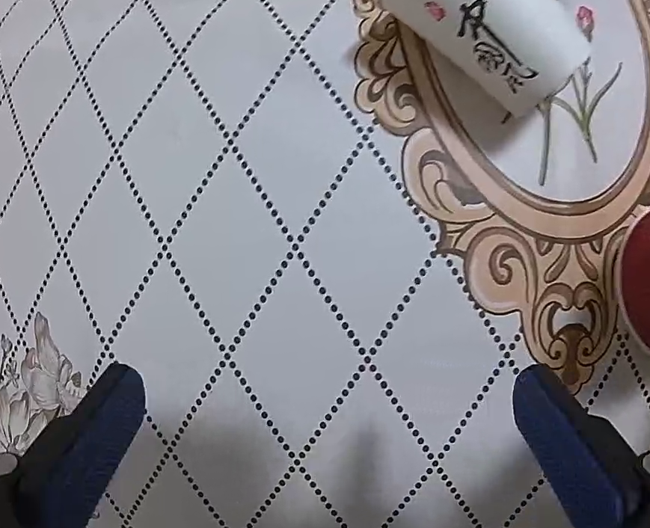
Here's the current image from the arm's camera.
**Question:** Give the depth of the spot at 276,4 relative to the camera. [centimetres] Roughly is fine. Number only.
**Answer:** 22

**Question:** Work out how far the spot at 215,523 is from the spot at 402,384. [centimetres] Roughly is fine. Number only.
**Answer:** 13

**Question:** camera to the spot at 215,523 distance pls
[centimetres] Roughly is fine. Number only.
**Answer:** 21

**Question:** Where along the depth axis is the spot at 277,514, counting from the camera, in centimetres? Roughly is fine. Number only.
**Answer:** 21

